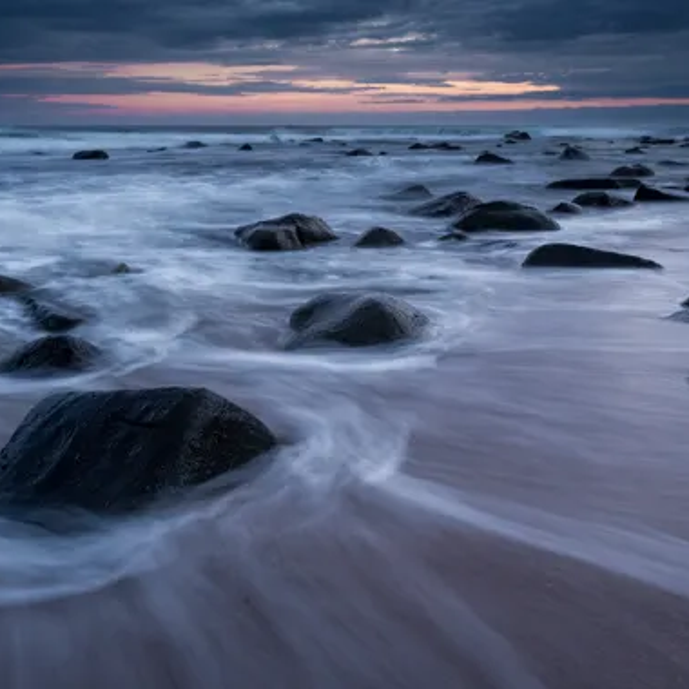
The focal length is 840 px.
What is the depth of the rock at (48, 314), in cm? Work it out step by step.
Edge pixels: (21, 299), (82, 324)
Actual size ≈ 37.9 cm
Size in pixels = √((82 - 21)² + (324 - 299)²) = 66 px
Distance = focal length · actual size / size in pixels = 840 · 37.9 / 66 = 482.4 cm
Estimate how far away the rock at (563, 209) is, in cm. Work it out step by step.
Edge pixels: (550, 209), (582, 210)
Actual size ≈ 39.0 cm
Size in pixels = √((582 - 550)² + (210 - 209)²) = 32 px
Distance = focal length · actual size / size in pixels = 840 · 39.0 / 32 = 1023.8 cm
